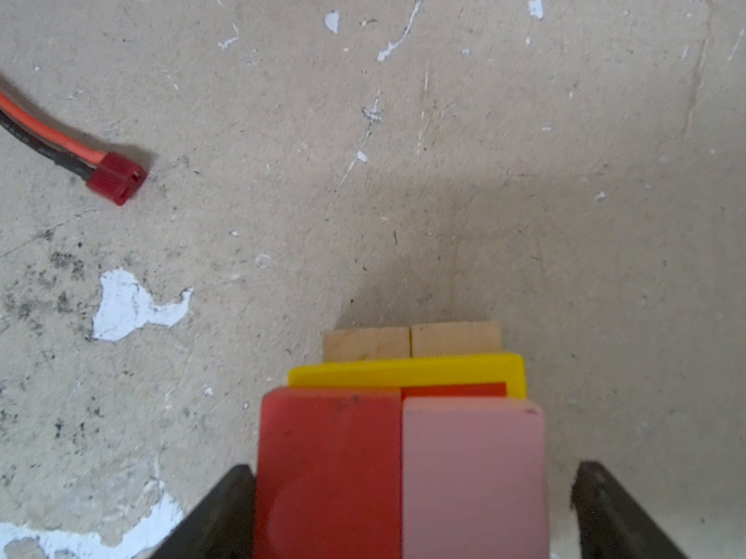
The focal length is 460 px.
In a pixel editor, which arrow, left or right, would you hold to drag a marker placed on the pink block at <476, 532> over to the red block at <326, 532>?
left
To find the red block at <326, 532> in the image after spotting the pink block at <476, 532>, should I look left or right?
left
